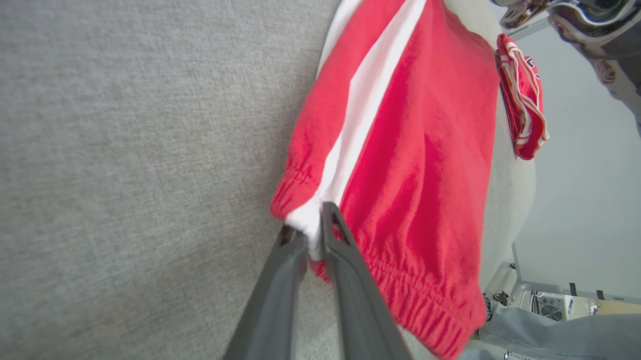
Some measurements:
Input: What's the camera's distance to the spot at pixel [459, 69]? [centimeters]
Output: around 23.1 centimeters
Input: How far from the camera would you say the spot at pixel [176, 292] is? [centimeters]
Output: around 8.4 centimeters
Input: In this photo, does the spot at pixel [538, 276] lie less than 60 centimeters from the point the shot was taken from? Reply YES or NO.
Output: NO
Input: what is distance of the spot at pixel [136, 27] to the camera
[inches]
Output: around 3.4 inches
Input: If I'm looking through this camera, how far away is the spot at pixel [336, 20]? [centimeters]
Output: around 14.9 centimeters
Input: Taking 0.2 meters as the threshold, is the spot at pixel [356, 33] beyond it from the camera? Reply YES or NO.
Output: NO
